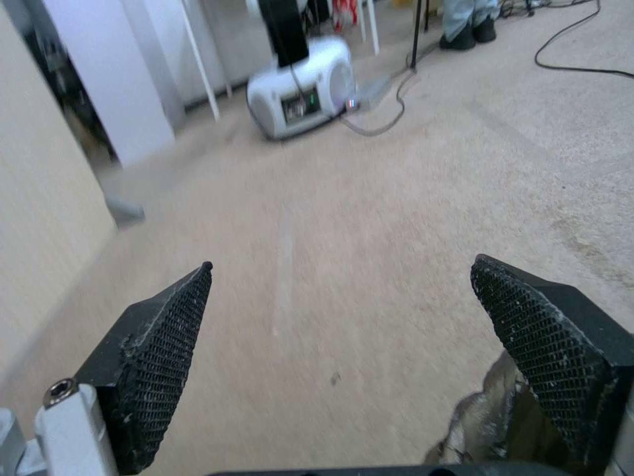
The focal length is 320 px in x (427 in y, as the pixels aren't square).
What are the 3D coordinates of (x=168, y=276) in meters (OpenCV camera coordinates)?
(-0.465, 0.088, 1.024)

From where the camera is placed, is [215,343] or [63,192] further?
[63,192]

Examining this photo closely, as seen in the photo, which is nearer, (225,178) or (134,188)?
(225,178)

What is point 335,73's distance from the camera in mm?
1493

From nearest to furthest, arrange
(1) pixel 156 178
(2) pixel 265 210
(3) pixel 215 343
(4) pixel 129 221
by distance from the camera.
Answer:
1. (3) pixel 215 343
2. (2) pixel 265 210
3. (4) pixel 129 221
4. (1) pixel 156 178

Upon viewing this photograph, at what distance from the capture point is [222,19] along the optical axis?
2565mm

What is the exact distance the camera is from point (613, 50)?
115.7 cm

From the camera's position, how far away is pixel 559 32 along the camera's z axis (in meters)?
1.413

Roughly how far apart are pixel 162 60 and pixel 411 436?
2830mm

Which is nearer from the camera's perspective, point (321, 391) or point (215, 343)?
point (321, 391)

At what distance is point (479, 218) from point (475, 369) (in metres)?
0.345

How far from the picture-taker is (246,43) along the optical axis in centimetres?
267.1

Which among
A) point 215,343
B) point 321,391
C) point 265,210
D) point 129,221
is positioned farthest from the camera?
point 129,221

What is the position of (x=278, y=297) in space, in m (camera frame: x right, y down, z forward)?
(-0.089, 0.107, 0.806)

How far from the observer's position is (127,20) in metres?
1.958

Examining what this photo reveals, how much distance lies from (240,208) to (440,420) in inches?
36.00

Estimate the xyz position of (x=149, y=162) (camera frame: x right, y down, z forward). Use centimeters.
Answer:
(-106.1, -37.1, 207.2)

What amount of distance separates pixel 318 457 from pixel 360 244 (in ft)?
1.430

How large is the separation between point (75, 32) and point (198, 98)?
1.021 m

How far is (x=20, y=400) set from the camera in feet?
2.640

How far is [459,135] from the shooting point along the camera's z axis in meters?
1.086

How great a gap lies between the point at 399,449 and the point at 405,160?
0.759 meters

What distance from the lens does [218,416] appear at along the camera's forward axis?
62.0cm
